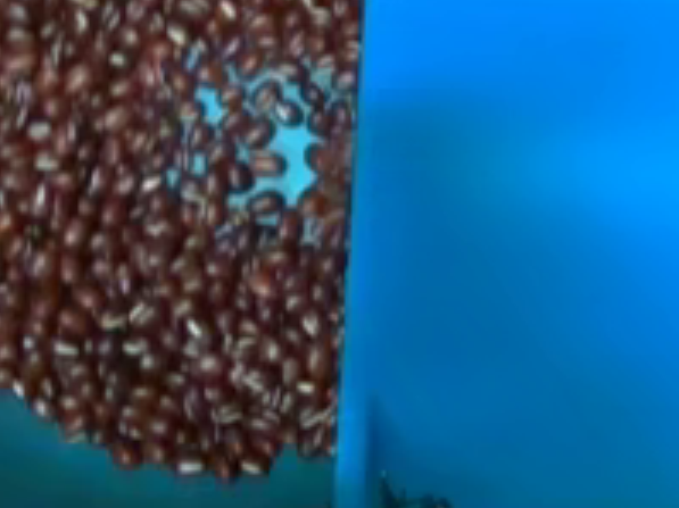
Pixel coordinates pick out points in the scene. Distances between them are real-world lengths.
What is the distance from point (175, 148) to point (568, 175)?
154mm

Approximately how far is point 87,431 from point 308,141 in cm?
8.0

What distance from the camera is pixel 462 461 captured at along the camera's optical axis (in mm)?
108

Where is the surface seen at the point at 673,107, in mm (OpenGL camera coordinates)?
(32, 14, -104)

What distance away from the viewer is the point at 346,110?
0.243 metres

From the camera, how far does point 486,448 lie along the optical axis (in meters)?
0.108

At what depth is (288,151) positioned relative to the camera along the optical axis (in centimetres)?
24.5

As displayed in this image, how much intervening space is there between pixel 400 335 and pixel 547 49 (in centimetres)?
3.0

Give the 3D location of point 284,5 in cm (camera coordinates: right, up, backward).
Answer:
(-1.2, 5.5, -24.2)

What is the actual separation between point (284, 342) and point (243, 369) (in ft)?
0.035

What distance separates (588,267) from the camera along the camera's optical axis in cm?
10.4

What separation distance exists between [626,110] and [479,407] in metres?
0.031

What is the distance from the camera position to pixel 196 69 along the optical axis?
0.801 ft

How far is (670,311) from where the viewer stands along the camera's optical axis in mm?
106

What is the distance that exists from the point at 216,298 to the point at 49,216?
0.133 feet

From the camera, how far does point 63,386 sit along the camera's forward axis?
0.811ft

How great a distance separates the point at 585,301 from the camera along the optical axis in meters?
0.105

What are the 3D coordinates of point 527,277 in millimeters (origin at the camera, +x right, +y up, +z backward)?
(18, -2, -103)
